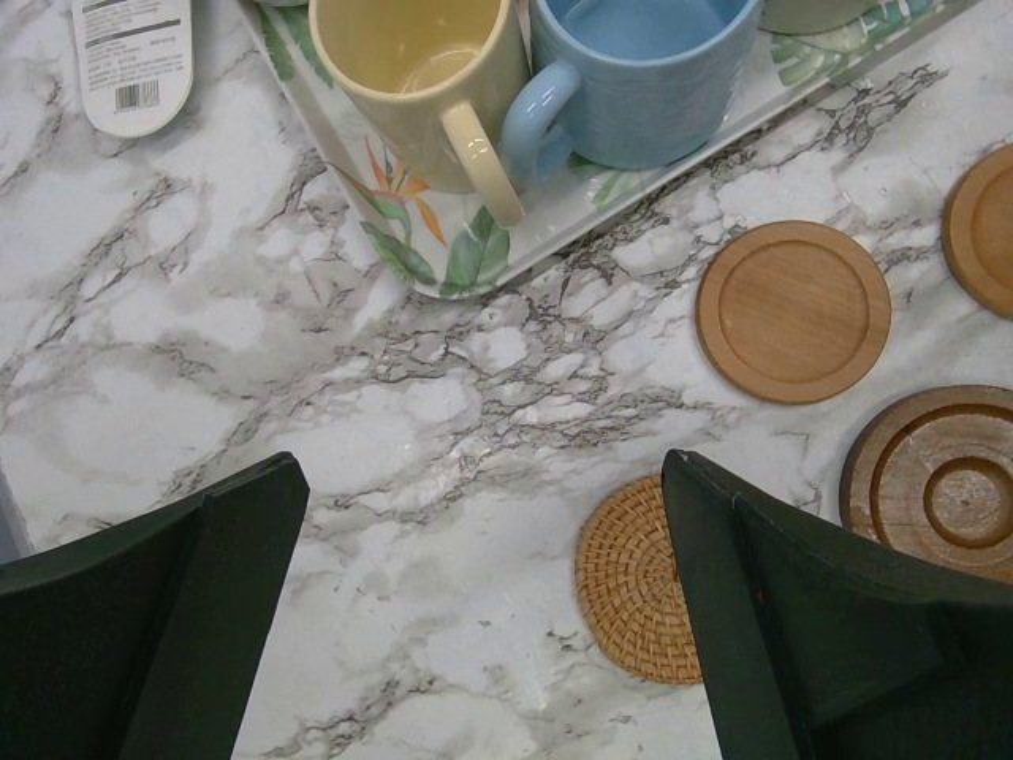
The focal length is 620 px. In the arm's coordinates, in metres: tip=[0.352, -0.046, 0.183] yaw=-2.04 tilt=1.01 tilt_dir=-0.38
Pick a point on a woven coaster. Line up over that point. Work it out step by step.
Woven coaster: at (630, 597)
Going straight down, the gripper lands at: (542, 468)
Gap right in the picture ~ 0.042 m
Gap up in the picture ~ -0.063 m
Picture right, in the arm's axes = (cos(yaw), sin(yaw)) = (cos(-2.04), sin(-2.04)) = (-0.452, -0.892)
Picture up, in the arm's axes = (-sin(yaw), cos(yaw)) = (0.892, -0.452)
Move = gap right * picture right + gap up * picture up = 0.042 * (-0.452, -0.892) + (-0.063) * (0.892, -0.452) = (-0.075, -0.009) m
New position = tip + move = (0.352, -0.046) + (-0.075, -0.009) = (0.277, -0.055) m
Distance to move = sqrt((-0.075)**2 + (-0.009)**2) = 0.076 m
Lined up already (within 0.02 m)? 0.076 >= 0.02, so no
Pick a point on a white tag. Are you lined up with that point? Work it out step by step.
White tag: at (135, 43)
Going straight down, the gripper lands at: (542, 468)
Gap right in the picture ~ -0.224 m
Gap up in the picture ~ 0.238 m
Picture right, in the arm's axes = (cos(yaw), sin(yaw)) = (cos(-2.04), sin(-2.04)) = (-0.452, -0.892)
Picture up, in the arm's axes = (-sin(yaw), cos(yaw)) = (0.892, -0.452)
Move = gap right * picture right + gap up * picture up = -0.224 * (-0.452, -0.892) + 0.238 * (0.892, -0.452) = (0.314, 0.092) m
New position = tip + move = (0.352, -0.046) + (0.314, 0.092) = (0.666, 0.046) m
Distance to move = sqrt(0.314**2 + 0.092**2) = 0.327 m
Lined up (within 0.02 m)? 0.327 >= 0.02, so no
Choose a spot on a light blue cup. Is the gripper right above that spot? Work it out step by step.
Light blue cup: at (630, 87)
Going straight down, the gripper lands at: (542, 468)
Gap right in the picture ~ 0.045 m
Gap up in the picture ~ 0.148 m
Picture right, in the arm's axes = (cos(yaw), sin(yaw)) = (cos(-2.04), sin(-2.04)) = (-0.452, -0.892)
Picture up, in the arm's axes = (-sin(yaw), cos(yaw)) = (0.892, -0.452)
Move = gap right * picture right + gap up * picture up = 0.045 * (-0.452, -0.892) + 0.148 * (0.892, -0.452) = (0.112, -0.107) m
New position = tip + move = (0.352, -0.046) + (0.112, -0.107) = (0.464, -0.153) m
Distance to move = sqrt(0.112**2 + (-0.107)**2) = 0.155 m
Lined up (within 0.02 m)? 0.155 >= 0.02, so no
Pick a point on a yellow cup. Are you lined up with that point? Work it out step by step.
Yellow cup: at (445, 117)
Going straight down, the gripper lands at: (542, 468)
Gap right in the picture ~ -0.029 m
Gap up in the picture ~ 0.137 m
Picture right, in the arm's axes = (cos(yaw), sin(yaw)) = (cos(-2.04), sin(-2.04)) = (-0.452, -0.892)
Picture up, in the arm's axes = (-sin(yaw), cos(yaw)) = (0.892, -0.452)
Move = gap right * picture right + gap up * picture up = -0.029 * (-0.452, -0.892) + 0.137 * (0.892, -0.452) = (0.135, -0.036) m
New position = tip + move = (0.352, -0.046) + (0.135, -0.036) = (0.487, -0.082) m
Distance to move = sqrt(0.135**2 + (-0.036)**2) = 0.140 m
Lined up (within 0.02 m)? 0.140 >= 0.02, so no
